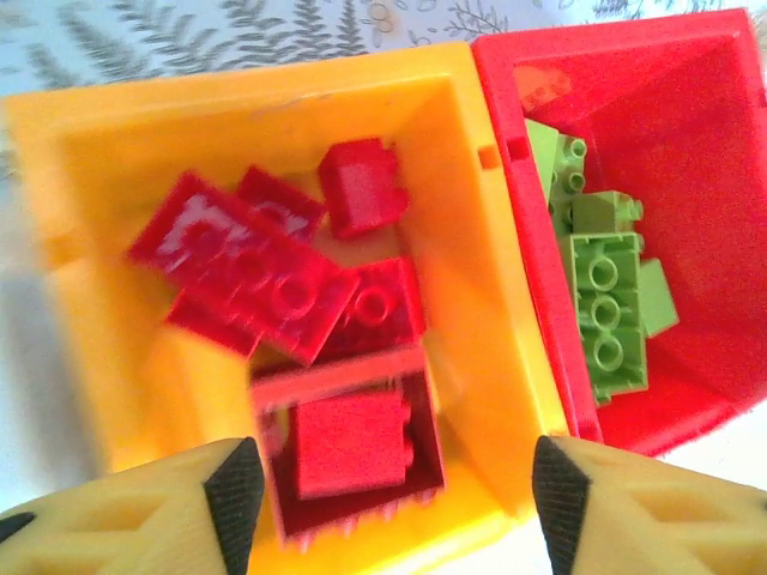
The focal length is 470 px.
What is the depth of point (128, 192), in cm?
13.6
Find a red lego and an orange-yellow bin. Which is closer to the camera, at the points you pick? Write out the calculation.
Red lego: pixel (366, 200), depth: about 16.8 cm
Orange-yellow bin: pixel (102, 150), depth: about 11.3 cm
Compare the depths: 11.3 < 16.8
Answer: orange-yellow bin
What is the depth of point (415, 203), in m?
0.169
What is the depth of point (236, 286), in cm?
14.4
